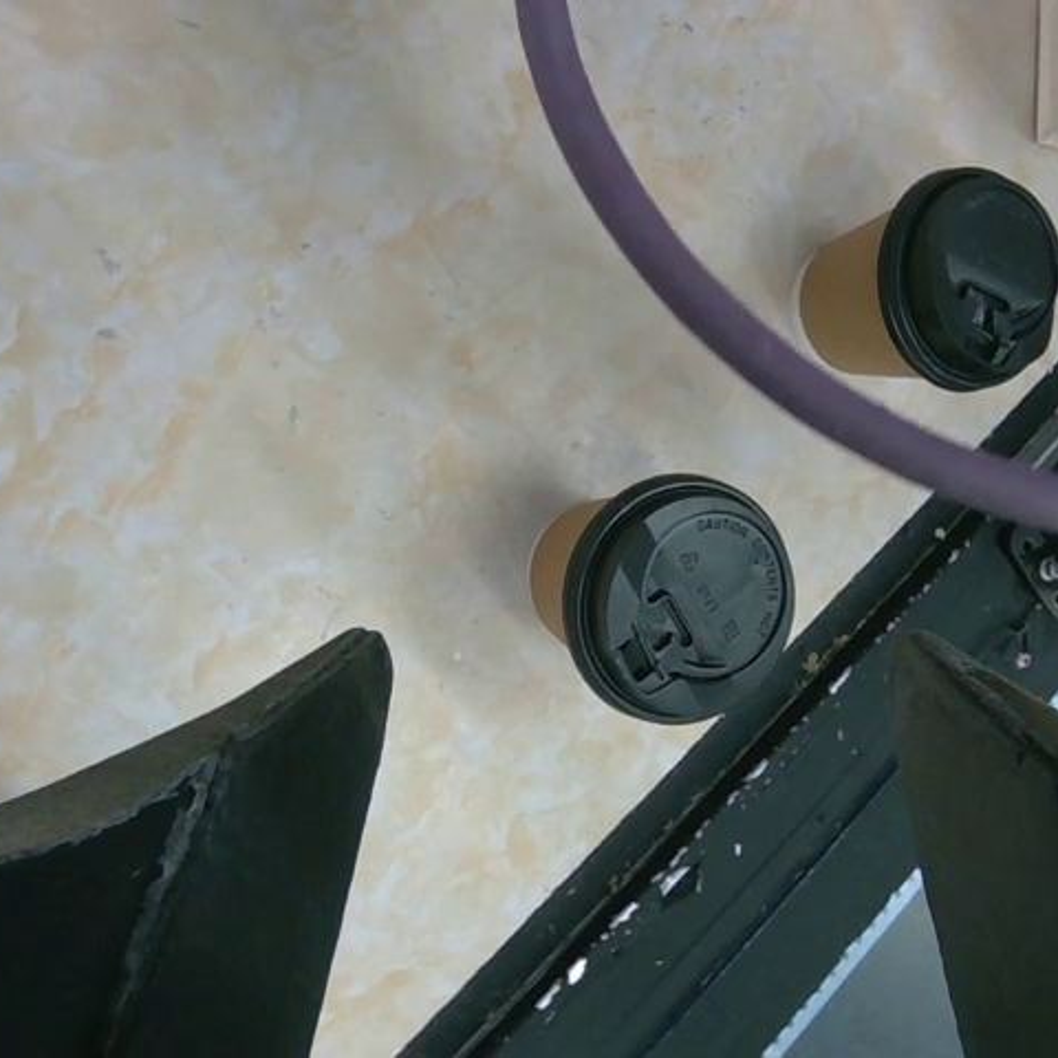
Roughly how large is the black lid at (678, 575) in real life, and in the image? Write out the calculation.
Actual span ≈ 8.5 cm
Edges: (678, 477), (678, 721)
Span in the image = 721 - 477 = 244 px
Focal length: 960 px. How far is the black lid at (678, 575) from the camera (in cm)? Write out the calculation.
Distance = focal length × actual span / span in the image = 960 × 8.5 / 244 = 33.4 cm
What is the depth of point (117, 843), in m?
0.072
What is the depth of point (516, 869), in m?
0.420
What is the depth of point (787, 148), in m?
0.453
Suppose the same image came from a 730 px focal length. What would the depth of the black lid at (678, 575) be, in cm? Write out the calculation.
Distance = focal length × actual span / span in the image = 730 × 8.5 / 244 = 25.4 cm
